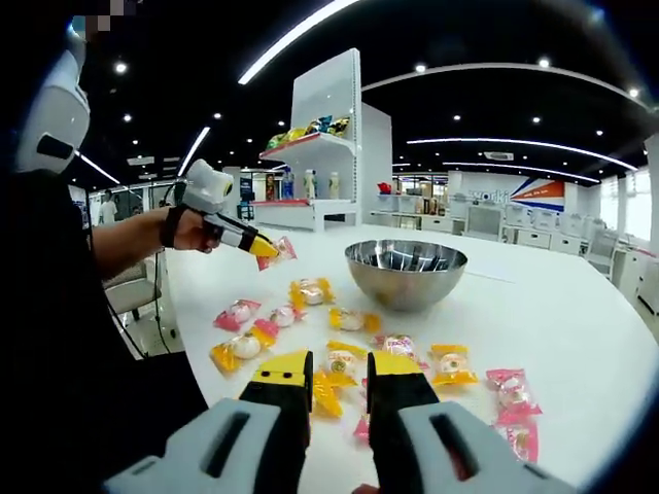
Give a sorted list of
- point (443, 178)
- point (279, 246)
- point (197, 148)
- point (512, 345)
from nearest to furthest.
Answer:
point (512, 345) → point (279, 246) → point (197, 148) → point (443, 178)

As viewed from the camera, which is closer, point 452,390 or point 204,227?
point 452,390

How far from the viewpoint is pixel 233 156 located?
5.672m

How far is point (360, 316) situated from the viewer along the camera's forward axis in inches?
11.40

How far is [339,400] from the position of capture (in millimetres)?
160

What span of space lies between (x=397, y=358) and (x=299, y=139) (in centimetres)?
127.9

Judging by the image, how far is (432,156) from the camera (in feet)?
18.486

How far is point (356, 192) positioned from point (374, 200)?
1.886 m

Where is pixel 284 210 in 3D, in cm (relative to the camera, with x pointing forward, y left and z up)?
(127.5, 32.9, 22.8)

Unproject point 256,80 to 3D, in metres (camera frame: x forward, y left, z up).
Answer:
(2.416, 1.259, 2.568)

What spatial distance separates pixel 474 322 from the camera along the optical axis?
271 millimetres

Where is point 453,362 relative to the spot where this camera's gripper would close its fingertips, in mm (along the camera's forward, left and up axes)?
(51, -106, -63)

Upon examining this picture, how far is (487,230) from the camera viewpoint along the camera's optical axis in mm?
1913

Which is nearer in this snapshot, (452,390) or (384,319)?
(452,390)

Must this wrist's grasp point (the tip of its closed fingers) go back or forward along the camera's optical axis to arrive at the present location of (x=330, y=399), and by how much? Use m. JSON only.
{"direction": "forward", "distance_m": 0.025}

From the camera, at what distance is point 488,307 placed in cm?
30.9

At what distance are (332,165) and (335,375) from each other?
134.9 centimetres

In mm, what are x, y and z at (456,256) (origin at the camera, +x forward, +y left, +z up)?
(331, -200, -15)

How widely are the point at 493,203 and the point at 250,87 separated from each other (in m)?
3.773

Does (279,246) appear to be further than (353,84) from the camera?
No

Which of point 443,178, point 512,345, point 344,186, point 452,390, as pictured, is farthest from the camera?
point 443,178

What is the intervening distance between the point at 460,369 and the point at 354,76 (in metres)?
1.611

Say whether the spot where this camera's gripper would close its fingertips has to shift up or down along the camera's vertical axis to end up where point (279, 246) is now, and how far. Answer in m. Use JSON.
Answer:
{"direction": "up", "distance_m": 0.058}

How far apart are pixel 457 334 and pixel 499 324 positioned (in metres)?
0.084

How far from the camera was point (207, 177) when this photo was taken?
272 millimetres

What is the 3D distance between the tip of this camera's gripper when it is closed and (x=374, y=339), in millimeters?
148

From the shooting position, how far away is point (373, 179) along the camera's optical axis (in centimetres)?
319.5
